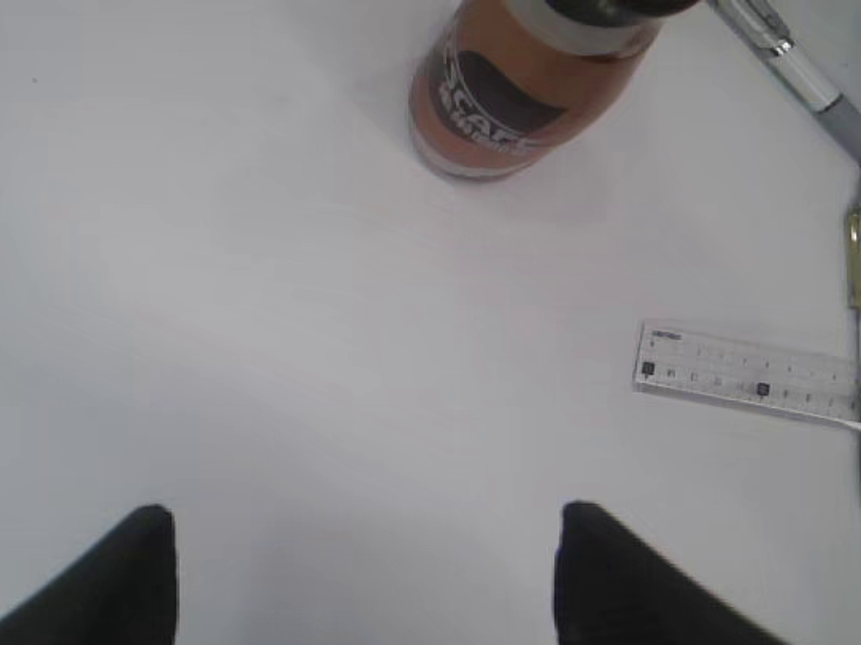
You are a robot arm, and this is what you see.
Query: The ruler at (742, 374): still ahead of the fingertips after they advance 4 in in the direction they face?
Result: Yes
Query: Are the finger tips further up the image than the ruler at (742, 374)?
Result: No
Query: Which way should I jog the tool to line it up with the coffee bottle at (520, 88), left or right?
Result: Right
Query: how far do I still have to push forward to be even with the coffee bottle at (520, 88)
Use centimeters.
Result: About 13.7 cm
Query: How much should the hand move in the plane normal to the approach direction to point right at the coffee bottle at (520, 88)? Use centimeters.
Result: Right 4.5 cm and up 6.3 cm
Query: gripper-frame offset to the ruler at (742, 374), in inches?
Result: Right 6.3 in, down 2.1 in and forward 8.2 in
